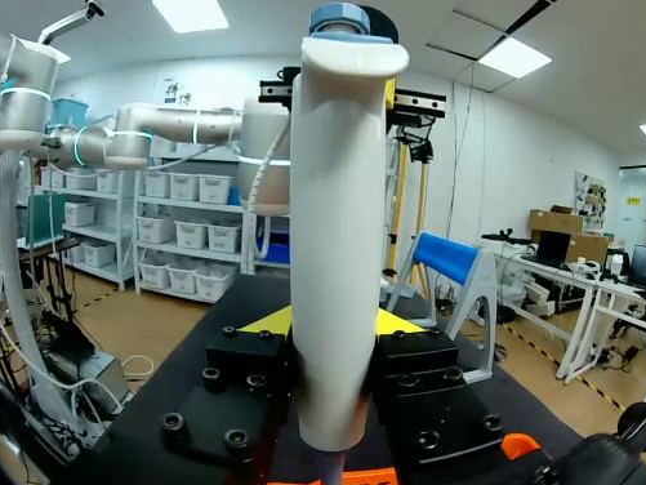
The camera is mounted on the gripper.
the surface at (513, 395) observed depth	0.4 metres.
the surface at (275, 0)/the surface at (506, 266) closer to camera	The surface at (275, 0).
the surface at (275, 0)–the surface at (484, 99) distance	2.6 metres.
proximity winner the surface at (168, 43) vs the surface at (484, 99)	The surface at (168, 43).
